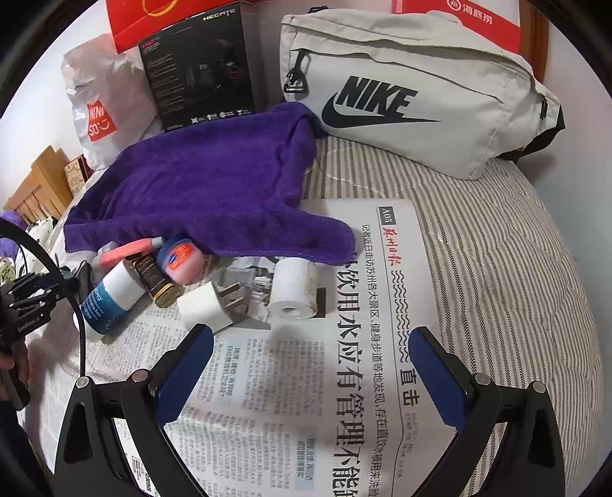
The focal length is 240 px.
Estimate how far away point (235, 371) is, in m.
0.132
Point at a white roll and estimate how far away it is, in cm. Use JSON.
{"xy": [294, 283], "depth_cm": 13.8}
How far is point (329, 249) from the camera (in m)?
0.166
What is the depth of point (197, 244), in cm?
18.0
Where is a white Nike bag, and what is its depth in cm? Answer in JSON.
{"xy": [417, 86], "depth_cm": 18.2}
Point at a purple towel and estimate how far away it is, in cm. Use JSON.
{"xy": [222, 183], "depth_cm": 23.9}
